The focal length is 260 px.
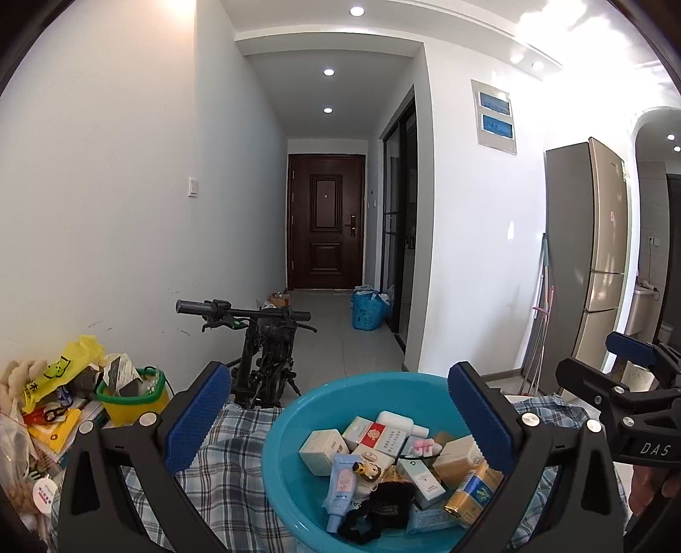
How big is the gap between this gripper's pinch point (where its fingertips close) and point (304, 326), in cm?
77.8

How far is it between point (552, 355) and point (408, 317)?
4.724ft

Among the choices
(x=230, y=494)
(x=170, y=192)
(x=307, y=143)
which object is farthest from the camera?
(x=307, y=143)

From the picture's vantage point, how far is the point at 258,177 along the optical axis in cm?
225.7

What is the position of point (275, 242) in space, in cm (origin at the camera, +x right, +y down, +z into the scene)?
(-82.8, -57.0, 324.5)

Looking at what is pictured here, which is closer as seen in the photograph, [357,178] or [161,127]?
[161,127]

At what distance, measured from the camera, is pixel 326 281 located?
4.282 m

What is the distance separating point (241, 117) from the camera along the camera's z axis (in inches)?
61.35

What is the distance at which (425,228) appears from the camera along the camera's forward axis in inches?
61.01

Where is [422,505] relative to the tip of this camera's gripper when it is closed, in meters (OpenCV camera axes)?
(0.103, 0.240, 0.100)

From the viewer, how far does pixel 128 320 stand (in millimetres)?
663

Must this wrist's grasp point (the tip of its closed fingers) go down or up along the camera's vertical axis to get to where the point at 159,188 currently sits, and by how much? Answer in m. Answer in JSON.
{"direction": "up", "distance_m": 0.423}

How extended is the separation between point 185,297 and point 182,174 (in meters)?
0.576

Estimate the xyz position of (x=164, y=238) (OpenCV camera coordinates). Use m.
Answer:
(-0.719, -0.202, 0.885)

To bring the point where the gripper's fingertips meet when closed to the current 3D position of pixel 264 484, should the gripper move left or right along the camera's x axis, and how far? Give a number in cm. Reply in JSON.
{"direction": "left", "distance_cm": 7.8}

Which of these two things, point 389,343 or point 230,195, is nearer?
point 230,195

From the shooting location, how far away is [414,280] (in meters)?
1.762

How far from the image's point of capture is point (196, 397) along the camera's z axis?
0.077 m

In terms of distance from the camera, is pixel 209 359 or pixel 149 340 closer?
pixel 149 340

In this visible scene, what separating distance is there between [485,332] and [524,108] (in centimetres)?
168.5

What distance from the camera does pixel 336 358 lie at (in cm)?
215.9

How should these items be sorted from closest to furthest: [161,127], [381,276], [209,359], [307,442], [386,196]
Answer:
[307,442] → [161,127] → [209,359] → [386,196] → [381,276]

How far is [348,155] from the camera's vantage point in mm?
3789

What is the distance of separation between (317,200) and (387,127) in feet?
5.849

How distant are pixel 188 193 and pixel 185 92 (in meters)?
0.509

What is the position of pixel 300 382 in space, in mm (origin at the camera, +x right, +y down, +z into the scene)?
(-288, 687, 1796)

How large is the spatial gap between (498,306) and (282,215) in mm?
3078
